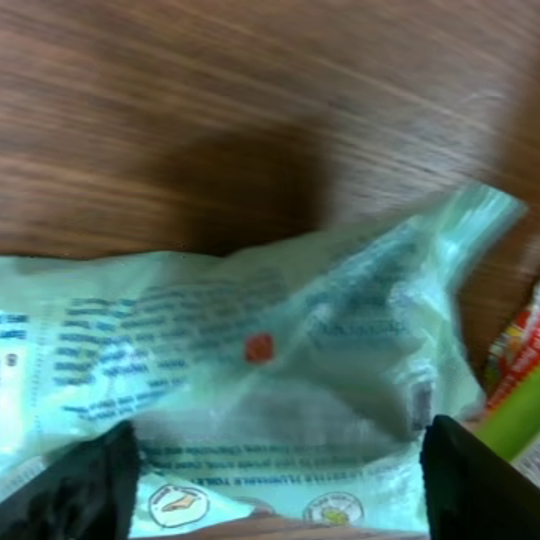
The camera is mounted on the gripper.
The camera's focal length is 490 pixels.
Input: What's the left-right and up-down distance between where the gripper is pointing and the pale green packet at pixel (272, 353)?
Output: Left by 0 cm, then up by 2 cm.
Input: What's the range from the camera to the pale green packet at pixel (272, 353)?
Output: 9 cm.
